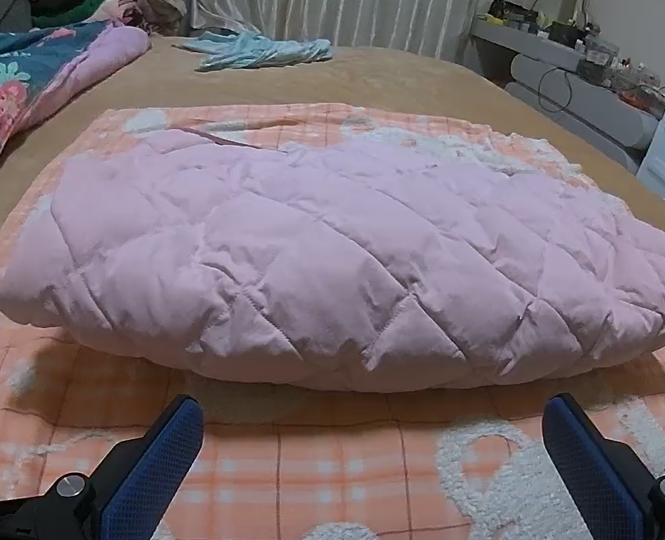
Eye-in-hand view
depth of the pink quilted garment seen at (351, 267)
(Unit: millimeters) Answer in JSON.
Answer: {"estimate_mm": 254}
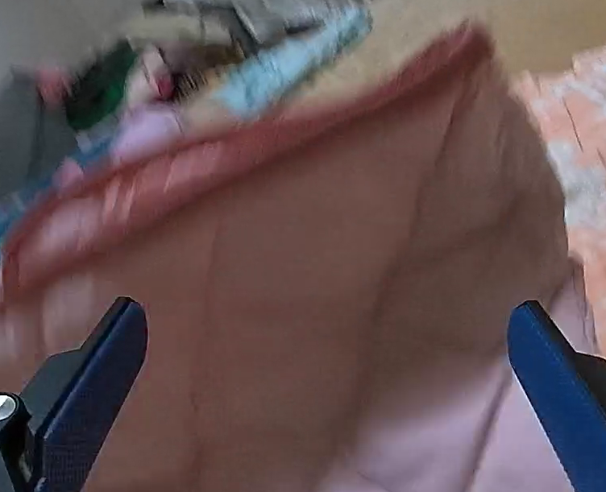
depth of point (14, 162)
(Unit: millimeters) Answer in JSON.
Answer: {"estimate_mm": 1825}
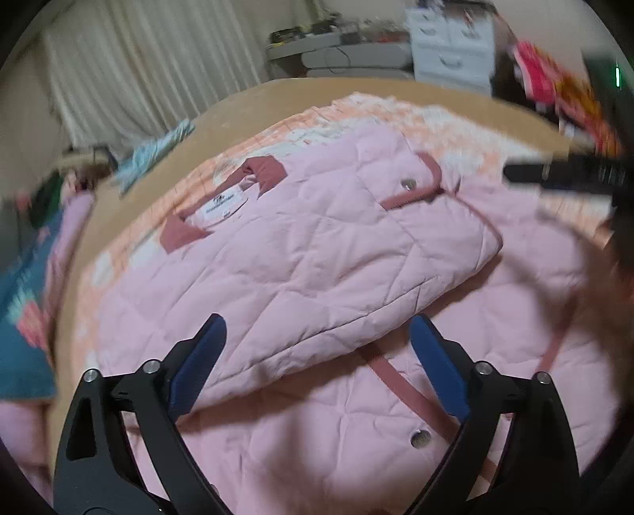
depth of the snap button seen at (406, 183)
(Unit: millimeters) Answer in JSON.
Answer: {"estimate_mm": 224}
